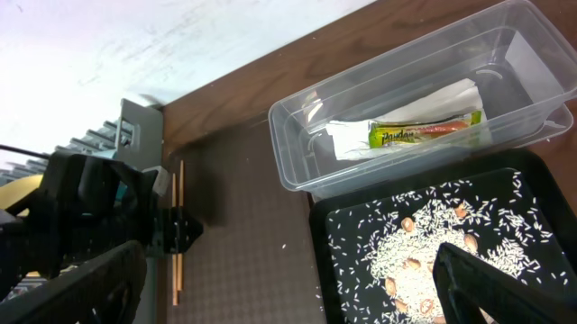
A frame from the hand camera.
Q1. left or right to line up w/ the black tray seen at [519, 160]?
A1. right

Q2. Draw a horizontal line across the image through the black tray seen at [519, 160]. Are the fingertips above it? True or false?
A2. false

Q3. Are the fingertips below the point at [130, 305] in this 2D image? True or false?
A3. false

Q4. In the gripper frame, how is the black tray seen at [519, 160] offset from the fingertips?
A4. 27.0 centimeters to the right / 6.8 centimeters down / 23.6 centimeters forward

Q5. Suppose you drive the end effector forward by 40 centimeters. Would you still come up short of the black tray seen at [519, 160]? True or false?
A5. false

